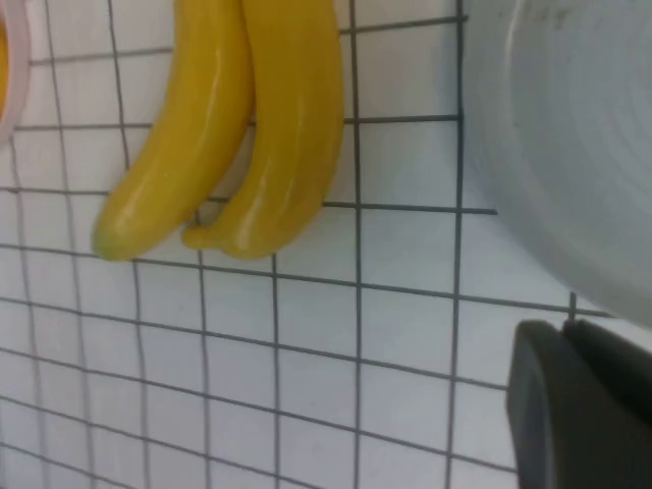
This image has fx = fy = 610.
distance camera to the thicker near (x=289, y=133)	0.253 meters
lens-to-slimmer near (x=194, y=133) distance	0.277 meters
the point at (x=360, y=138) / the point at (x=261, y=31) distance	0.063 meters
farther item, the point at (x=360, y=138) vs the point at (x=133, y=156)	the point at (x=133, y=156)
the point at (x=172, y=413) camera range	0.362 meters
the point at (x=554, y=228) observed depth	0.248 meters
